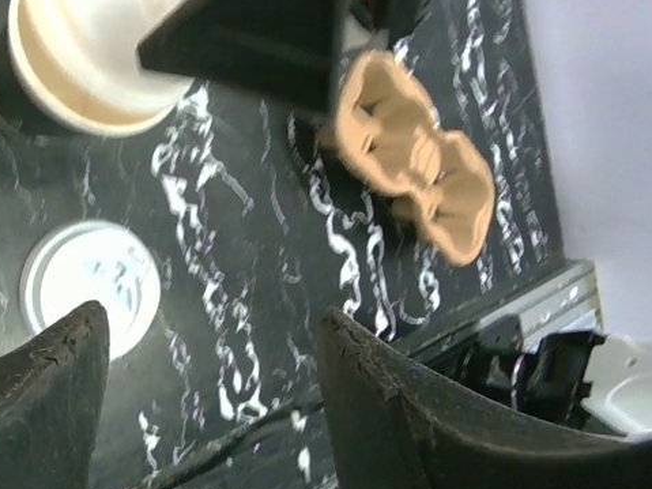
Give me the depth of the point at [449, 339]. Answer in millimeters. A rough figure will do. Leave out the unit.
625
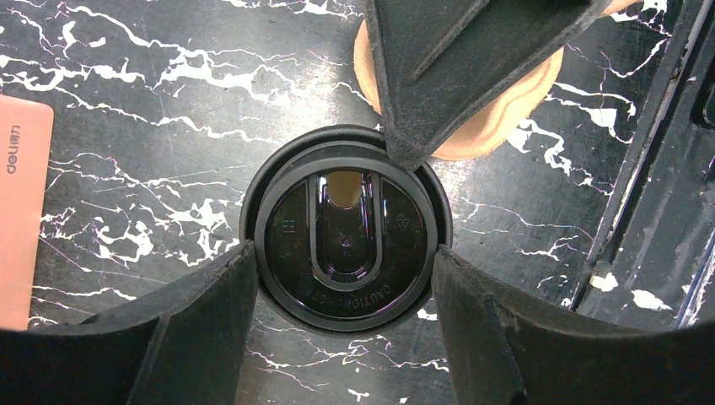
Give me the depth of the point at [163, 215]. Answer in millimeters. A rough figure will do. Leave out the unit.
262
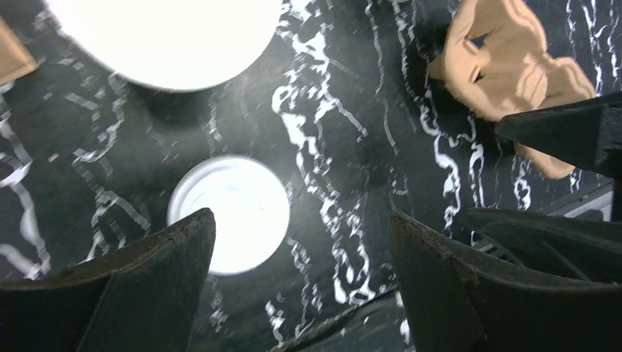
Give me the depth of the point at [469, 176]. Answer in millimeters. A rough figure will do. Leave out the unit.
340
